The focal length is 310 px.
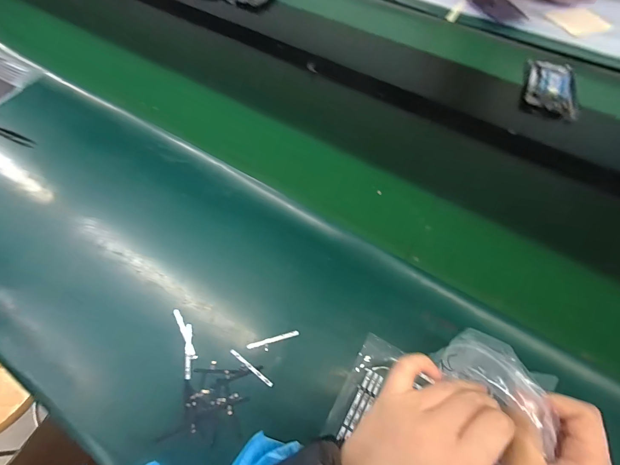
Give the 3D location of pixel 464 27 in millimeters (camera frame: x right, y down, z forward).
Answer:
(356, -471, 714)

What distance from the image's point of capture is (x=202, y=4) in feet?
2.620

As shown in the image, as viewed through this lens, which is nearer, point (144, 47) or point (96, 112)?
point (96, 112)

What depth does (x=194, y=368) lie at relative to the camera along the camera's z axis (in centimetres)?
34.6

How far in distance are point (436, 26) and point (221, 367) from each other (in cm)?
83.0

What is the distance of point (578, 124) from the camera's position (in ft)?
2.631

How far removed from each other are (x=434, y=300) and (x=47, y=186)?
2.024 feet

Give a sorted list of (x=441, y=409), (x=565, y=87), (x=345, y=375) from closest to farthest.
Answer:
(x=441, y=409)
(x=345, y=375)
(x=565, y=87)

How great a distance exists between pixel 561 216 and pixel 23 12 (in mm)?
1550

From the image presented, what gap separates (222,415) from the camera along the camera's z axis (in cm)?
32.4

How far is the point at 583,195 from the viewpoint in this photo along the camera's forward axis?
27.92 inches

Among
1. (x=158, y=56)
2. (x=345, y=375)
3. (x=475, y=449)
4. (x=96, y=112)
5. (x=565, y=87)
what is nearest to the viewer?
(x=475, y=449)

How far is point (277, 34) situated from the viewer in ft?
2.510

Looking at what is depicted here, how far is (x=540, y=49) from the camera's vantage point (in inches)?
26.44

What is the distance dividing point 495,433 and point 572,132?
36.38 inches

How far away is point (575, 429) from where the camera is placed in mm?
226

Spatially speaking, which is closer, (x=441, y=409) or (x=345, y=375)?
(x=441, y=409)

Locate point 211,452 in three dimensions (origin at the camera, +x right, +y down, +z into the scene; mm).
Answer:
(-97, 217, 306)

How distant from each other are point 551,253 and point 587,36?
0.480 metres

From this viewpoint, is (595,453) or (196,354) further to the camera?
(196,354)

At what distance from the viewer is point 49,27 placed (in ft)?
2.968

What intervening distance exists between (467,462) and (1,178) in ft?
2.249

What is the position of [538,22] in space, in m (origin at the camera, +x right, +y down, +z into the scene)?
(0.522, -0.479, 0.706)
